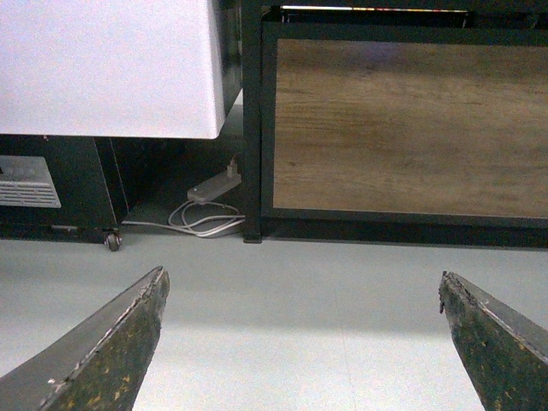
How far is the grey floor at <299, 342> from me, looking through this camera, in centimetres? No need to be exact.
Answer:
Around 71 centimetres.
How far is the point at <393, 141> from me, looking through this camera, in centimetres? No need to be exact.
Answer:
Around 79 centimetres.
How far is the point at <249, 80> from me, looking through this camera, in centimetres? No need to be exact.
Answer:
Around 73 centimetres.
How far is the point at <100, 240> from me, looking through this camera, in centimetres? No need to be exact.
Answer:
Around 93 centimetres.
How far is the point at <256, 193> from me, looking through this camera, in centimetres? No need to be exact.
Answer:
Around 88 centimetres.
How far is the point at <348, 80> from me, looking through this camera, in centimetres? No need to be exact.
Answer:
Around 72 centimetres.
